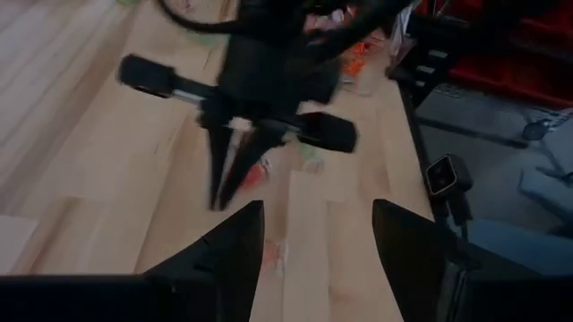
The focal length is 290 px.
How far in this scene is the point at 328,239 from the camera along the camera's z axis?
323mm

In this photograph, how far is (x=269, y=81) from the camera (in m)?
0.213

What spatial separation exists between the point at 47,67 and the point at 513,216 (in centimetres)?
205.5

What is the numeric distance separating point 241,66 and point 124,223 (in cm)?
19.1

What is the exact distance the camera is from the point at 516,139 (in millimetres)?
2056

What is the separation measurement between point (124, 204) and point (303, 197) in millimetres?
190

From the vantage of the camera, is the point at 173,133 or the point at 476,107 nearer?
the point at 173,133

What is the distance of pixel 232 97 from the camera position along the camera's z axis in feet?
0.702

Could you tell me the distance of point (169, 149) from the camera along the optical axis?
1.102 feet

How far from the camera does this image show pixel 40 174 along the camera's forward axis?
0.283 m

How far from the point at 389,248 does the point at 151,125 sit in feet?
1.090

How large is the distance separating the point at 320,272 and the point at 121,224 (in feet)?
0.664

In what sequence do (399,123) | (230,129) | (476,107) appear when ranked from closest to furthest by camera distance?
(230,129) → (399,123) → (476,107)

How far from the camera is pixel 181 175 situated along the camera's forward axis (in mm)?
321

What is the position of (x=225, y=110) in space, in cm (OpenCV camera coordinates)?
(-4.7, -3.9, 21.6)

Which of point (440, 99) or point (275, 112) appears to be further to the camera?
point (440, 99)

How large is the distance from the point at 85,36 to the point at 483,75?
1.919 m

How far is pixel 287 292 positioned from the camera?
28.0 cm

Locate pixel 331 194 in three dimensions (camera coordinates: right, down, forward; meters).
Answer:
(0.053, 0.038, 0.358)

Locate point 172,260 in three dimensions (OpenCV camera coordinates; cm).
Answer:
(-2.5, 2.1, 6.3)

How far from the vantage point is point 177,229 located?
0.944 ft

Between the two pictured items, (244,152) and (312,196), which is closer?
(244,152)

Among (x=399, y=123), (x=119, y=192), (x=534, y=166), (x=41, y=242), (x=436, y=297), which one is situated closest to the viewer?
(x=436, y=297)
